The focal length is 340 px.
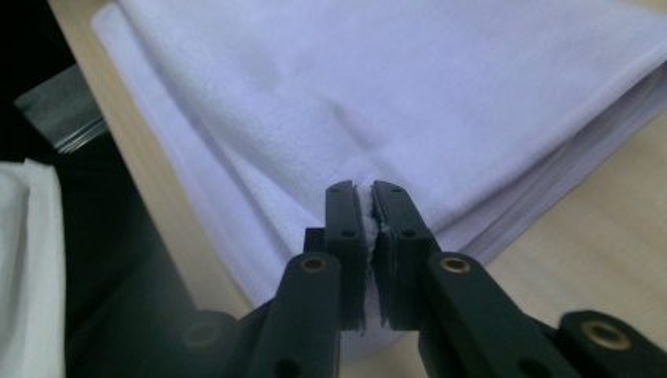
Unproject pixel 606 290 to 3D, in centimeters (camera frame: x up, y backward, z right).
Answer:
(-3.6, -12.0, 9.7)

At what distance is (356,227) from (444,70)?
0.373 feet

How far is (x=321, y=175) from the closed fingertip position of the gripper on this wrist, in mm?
21

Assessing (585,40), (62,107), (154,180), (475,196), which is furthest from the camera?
(62,107)

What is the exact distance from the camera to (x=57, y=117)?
4.744 ft

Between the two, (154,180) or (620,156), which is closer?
(620,156)

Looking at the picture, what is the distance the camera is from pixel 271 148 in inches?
5.58

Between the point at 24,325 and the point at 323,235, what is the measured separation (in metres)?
0.209

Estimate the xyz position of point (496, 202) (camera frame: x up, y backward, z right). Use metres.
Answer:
(-0.005, -0.113, 0.054)

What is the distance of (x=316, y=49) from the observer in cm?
18.5

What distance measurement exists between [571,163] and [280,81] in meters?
0.133

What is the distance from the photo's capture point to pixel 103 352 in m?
0.195

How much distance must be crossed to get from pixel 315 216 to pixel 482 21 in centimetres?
12.8

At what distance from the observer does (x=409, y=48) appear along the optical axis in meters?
0.171

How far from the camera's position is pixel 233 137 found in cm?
16.3

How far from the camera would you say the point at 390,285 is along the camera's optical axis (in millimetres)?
78

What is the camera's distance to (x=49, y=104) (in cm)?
149.6

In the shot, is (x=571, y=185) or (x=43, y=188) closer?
(x=571, y=185)

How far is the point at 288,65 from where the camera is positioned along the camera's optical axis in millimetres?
183

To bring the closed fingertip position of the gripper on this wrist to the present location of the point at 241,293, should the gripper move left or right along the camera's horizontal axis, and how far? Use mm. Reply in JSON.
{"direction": "left", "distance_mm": 46}

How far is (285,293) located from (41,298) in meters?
0.222

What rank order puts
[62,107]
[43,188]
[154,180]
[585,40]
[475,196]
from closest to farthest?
[475,196] → [585,40] → [154,180] → [43,188] → [62,107]

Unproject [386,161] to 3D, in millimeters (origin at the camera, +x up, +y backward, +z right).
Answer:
(10, -132, 21)

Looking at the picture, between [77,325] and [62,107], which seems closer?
[77,325]

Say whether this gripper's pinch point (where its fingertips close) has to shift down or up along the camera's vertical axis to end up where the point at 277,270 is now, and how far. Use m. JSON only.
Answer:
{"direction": "down", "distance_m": 0.024}

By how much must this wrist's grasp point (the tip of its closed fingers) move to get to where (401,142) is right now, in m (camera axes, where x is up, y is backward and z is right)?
(0.025, -0.027, 0.019)

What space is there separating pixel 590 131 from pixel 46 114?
1907mm
